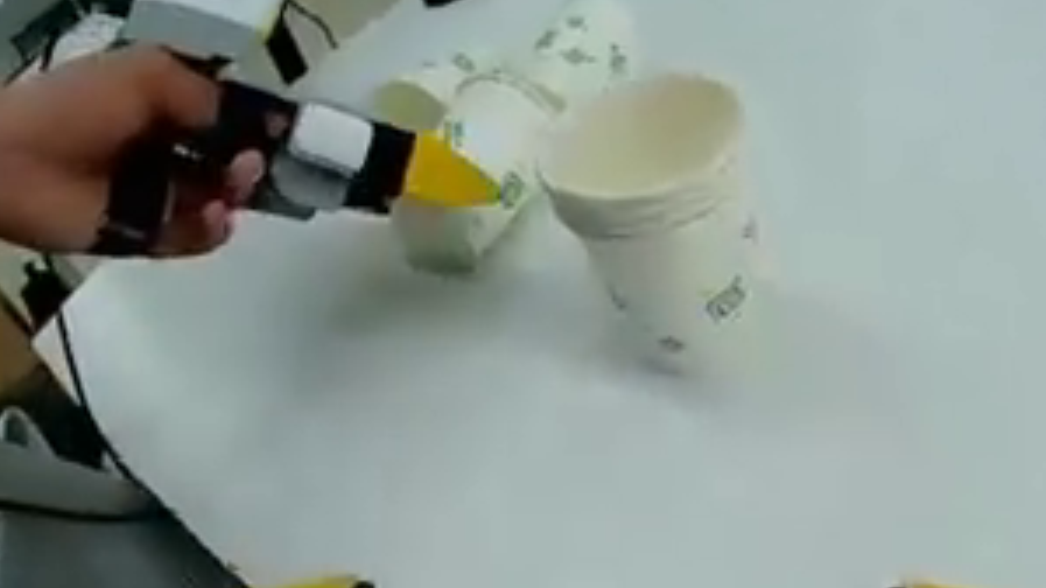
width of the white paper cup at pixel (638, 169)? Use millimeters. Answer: 57
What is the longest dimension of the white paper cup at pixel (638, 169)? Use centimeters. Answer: 10.9
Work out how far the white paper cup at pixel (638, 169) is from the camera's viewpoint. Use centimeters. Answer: 23.0
